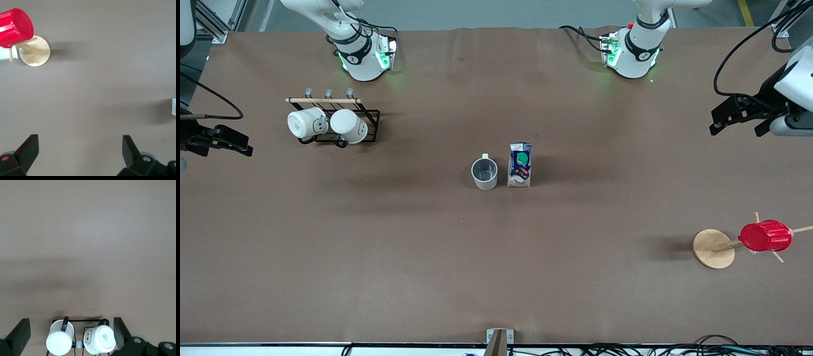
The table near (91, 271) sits 22.9 inches from the camera.
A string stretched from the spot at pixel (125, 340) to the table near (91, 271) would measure 18.5 inches.
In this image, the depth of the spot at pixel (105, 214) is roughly 21.3 inches.
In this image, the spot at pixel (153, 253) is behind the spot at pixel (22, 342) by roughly 17.9 inches.
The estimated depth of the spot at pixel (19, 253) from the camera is 21.6 inches.
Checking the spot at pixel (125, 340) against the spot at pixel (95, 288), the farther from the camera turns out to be the spot at pixel (95, 288).
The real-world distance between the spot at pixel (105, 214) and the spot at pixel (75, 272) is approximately 9.9 inches.
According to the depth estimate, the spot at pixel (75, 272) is 22.7 inches from the camera.
